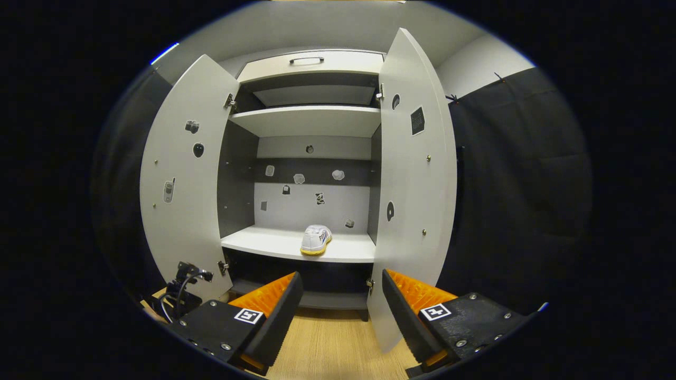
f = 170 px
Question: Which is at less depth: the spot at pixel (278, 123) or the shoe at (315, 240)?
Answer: shoe at (315, 240)

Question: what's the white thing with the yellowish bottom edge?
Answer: It's a shoe.

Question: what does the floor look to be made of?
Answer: light wood or wood laminate

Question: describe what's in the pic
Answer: A gripper with orange and black fingers faces an open white cabinet with stickers on its doors and back panel and a white shoe on one of its shelves.

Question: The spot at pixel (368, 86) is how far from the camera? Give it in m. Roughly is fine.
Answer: 0.50

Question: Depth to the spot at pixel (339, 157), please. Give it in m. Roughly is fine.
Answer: 0.69

